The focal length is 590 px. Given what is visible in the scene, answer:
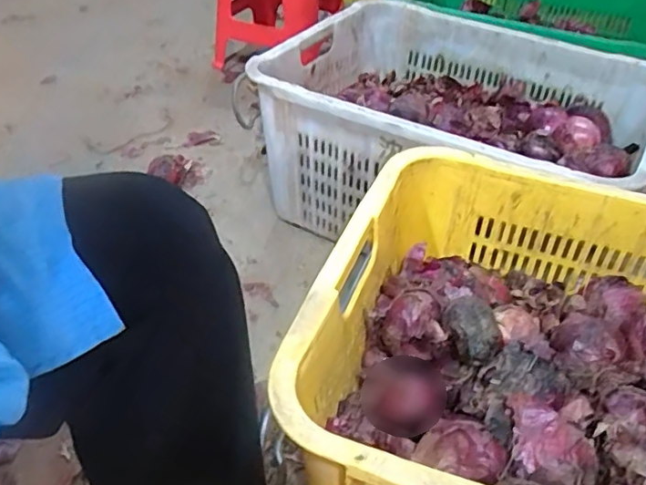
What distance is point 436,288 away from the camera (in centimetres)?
64.0

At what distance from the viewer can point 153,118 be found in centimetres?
135.2

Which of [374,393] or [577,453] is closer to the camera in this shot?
[577,453]

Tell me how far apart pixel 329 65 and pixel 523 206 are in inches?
22.92

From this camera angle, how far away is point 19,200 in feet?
1.181

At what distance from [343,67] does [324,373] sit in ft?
2.536

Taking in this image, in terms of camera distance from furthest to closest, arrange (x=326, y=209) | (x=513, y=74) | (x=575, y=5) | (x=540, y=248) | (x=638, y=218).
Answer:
(x=575, y=5) > (x=513, y=74) > (x=326, y=209) > (x=540, y=248) > (x=638, y=218)

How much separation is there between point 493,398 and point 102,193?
38.8cm

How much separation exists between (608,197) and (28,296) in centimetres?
58.7

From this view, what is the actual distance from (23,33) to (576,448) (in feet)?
5.593

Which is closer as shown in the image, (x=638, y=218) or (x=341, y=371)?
(x=341, y=371)

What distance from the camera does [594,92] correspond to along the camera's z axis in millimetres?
1015

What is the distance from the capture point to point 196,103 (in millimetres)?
1363

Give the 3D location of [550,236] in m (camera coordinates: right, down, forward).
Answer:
(0.279, -0.007, 0.709)

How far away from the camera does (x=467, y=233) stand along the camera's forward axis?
751mm

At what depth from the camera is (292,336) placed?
48.6 cm

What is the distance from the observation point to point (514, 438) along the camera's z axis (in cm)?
53.1

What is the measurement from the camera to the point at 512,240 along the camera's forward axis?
2.417ft

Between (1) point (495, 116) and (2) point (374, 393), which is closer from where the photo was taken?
(2) point (374, 393)

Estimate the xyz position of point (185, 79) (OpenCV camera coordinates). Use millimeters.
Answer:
(-347, -411, 1501)

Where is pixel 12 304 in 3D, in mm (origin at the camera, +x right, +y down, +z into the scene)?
(-178, 35, 341)

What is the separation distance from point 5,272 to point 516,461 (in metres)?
0.437

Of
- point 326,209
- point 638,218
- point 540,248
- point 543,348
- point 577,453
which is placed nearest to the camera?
point 577,453
